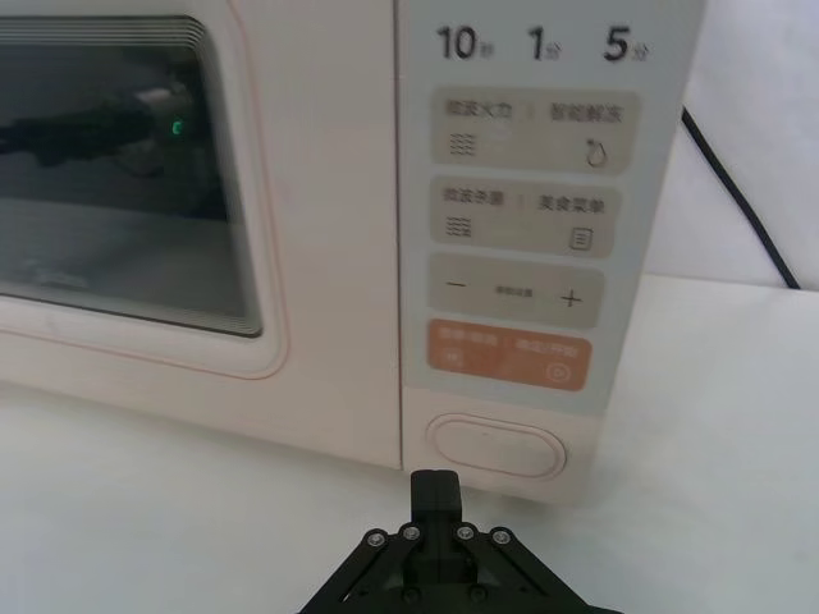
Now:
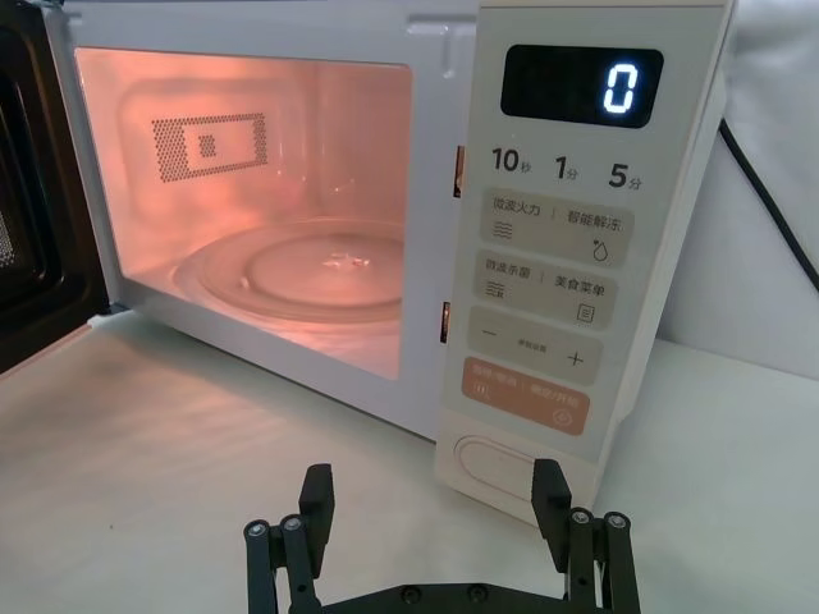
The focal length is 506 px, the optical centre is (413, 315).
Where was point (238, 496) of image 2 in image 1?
[159, 551]
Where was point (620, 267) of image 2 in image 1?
[623, 172]
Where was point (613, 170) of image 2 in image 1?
[609, 37]
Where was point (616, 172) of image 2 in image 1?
[613, 38]
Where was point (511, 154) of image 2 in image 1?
[465, 33]
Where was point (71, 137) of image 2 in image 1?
out of view
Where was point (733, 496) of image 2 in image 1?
[708, 417]
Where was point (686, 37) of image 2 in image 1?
out of view
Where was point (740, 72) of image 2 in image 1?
out of view
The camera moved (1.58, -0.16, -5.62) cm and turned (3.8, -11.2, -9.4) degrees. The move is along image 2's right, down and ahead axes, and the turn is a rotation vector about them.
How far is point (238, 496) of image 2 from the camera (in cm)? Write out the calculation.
Match in image 1: (159, 551)
Lens distortion: small
Corrected for the turn = (159, 551) rotated by (-3.8, 11.2, 9.4) degrees = (232, 537)
Parallax in y = 537 - 496 = 41 px
Pixels from centre = 537 - 315 = 222 px
Depth = (focal length * move down - pixels from centre * move ahead) / parallax = (506 * (-0.16) - 222 * (-5.62)) / 41 = (-80.96 - (-1247.64)) / 41 = 1166.68 / 41 = 28.5 cm
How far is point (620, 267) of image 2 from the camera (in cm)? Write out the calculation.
Match in image 1: (623, 172)
Lens distortion: small
Corrected for the turn = (623, 172) rotated by (-3.8, 11.2, 9.4) degrees = (767, 242)
Parallax in x = 767 - 620 = 147 px
Pixels from centre = 767 - 413 = 354 px
Depth = (focal length * move right - pixels from centre * move ahead) / parallax = (506 * 1.58 - 354 * (-5.62)) / 147 = (799.48 - (-1989.48)) / 147 = 2788.96 / 147 = 19.0 cm
